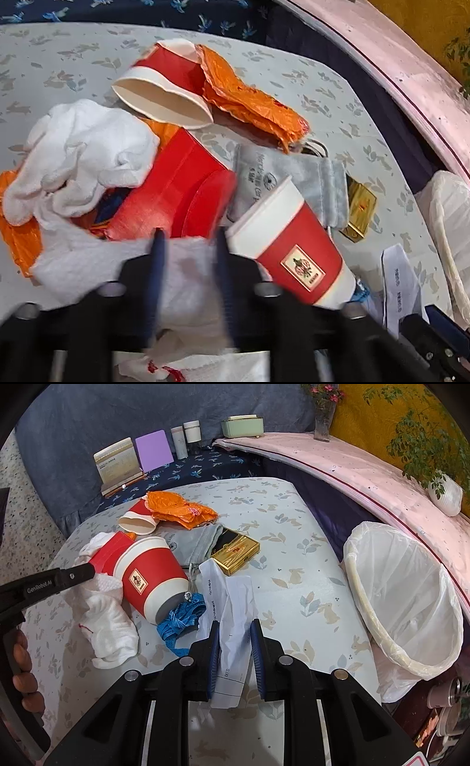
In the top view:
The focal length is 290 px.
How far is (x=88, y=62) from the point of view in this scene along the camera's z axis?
0.847 feet

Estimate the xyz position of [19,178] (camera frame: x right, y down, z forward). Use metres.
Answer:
(-0.122, -0.004, 0.129)

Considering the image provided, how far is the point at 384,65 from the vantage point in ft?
1.444

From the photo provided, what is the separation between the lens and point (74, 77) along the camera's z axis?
0.239m

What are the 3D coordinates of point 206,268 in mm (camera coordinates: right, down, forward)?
(-11, 31, 111)

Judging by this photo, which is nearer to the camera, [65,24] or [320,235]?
[320,235]

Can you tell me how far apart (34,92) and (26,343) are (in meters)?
0.253

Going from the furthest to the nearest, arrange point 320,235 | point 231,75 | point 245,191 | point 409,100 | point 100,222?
point 409,100 > point 231,75 > point 245,191 > point 320,235 > point 100,222

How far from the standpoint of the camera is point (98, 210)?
13.9 centimetres

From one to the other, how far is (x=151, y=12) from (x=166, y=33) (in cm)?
20.2

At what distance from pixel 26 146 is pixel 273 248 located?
16.2 cm

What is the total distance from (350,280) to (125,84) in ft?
0.732

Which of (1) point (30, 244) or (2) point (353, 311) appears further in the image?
(1) point (30, 244)

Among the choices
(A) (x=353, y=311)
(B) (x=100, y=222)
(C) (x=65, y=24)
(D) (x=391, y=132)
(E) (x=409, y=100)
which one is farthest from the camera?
(D) (x=391, y=132)

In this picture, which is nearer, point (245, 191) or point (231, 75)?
point (245, 191)

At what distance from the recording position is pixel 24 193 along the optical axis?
0.128 m

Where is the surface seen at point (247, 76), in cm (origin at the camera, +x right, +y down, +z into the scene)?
(1.7, -13.4, 31.9)

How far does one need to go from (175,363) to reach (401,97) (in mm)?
508

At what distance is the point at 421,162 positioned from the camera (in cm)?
52.8

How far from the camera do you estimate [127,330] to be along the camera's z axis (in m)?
0.065

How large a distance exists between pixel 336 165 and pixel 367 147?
11.6 cm

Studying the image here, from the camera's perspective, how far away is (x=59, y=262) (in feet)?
0.315

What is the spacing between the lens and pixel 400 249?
0.584 feet
